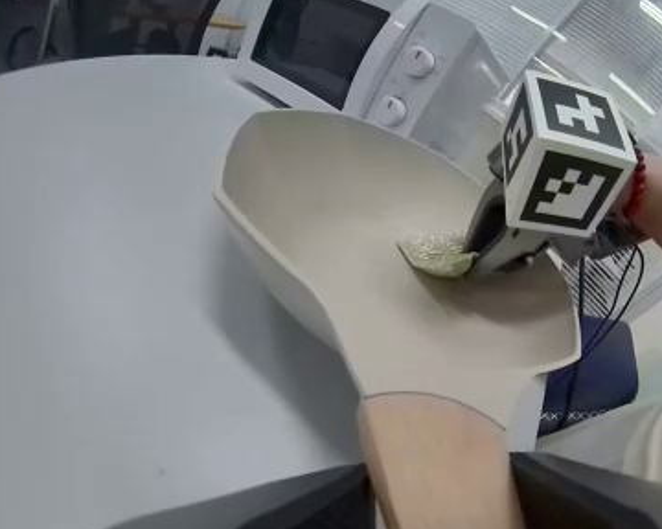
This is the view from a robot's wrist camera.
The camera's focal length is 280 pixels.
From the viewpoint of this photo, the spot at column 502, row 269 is 8.6 inches away.
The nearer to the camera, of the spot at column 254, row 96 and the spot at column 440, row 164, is the spot at column 440, row 164.
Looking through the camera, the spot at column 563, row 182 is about 4.4 inches away.
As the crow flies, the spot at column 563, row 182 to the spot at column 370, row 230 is 8.0 inches.
